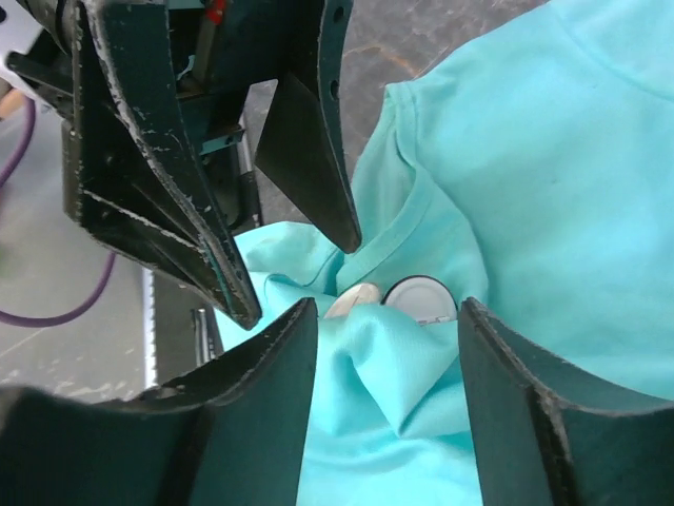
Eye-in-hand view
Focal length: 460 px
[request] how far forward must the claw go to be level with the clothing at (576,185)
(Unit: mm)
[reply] 125 millimeters
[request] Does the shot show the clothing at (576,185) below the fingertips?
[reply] No
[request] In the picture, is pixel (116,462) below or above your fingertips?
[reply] Below
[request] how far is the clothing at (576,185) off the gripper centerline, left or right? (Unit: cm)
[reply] Right 11.3 centimeters
